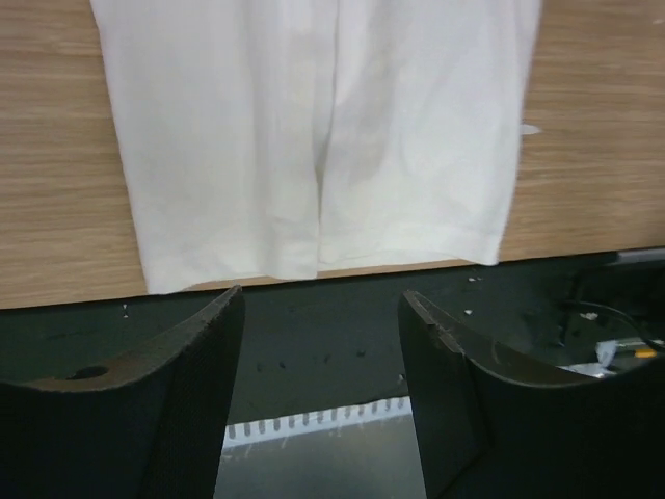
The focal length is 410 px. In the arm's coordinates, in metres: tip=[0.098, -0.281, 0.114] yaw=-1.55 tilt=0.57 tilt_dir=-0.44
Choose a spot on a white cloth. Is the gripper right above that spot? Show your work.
White cloth: at (301, 137)
Spot straight below the gripper: (280, 227)
Offset right in the picture ≈ 0.015 m
Offset up in the picture ≈ 0.048 m
Picture right, in the arm's axes = (cos(yaw), sin(yaw)) = (cos(-1.55), sin(-1.55)) = (0.021, -1.000)
Picture up, in the arm's axes = (-sin(yaw), cos(yaw)) = (1.000, 0.021)
Move = offset right × picture right + offset up × picture up = 0.015 × (0.021, -1.000) + 0.048 × (1.000, 0.021) = (0.048, -0.014) m
New position = tip + move = (0.098, -0.281) + (0.048, -0.014) = (0.146, -0.295) m
Length of the move = √(0.048² + (-0.014)²) = 0.050 m
Lined up (within 0.02 m)? 0.050 ≥ 0.02, so no
